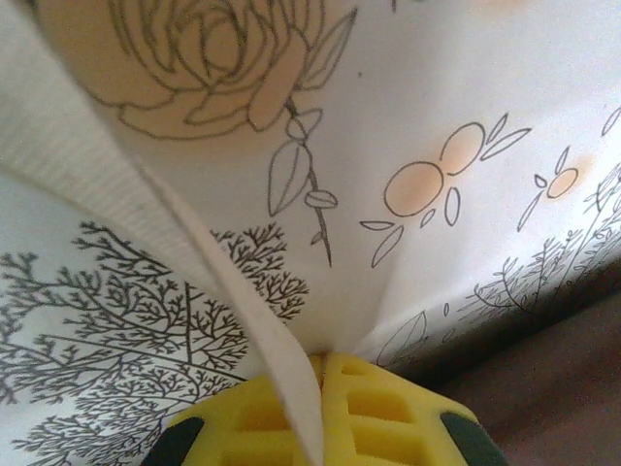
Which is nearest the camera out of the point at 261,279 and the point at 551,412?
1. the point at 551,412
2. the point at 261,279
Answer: 2
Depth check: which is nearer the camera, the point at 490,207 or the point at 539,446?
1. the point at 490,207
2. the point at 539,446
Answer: 1
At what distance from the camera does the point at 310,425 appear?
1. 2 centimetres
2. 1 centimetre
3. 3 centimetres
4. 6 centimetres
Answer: 4
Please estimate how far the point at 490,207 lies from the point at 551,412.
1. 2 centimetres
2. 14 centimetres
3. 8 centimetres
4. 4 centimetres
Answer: 3
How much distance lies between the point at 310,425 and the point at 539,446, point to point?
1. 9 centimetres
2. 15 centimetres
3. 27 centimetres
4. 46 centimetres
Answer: 1
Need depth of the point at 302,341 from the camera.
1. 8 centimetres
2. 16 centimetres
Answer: 1
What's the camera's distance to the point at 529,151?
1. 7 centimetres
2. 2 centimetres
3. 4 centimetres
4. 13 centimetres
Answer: 1
